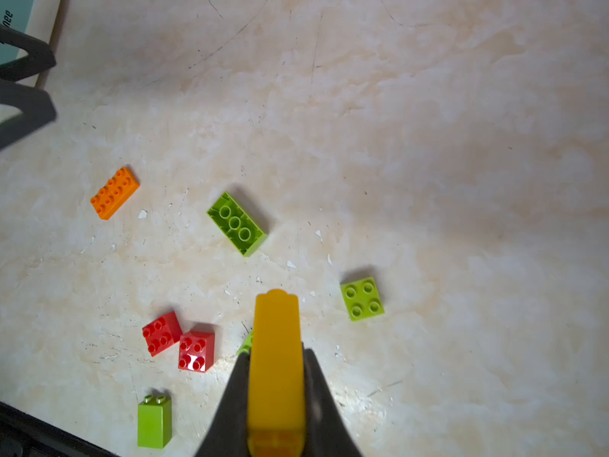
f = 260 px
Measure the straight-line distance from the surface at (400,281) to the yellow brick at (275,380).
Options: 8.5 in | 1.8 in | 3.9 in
8.5 in
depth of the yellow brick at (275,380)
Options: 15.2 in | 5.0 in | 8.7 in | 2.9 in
2.9 in
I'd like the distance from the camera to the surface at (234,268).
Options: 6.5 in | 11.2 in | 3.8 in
11.2 in
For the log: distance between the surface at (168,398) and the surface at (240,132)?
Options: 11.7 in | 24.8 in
11.7 in
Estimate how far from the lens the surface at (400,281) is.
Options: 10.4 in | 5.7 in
10.4 in
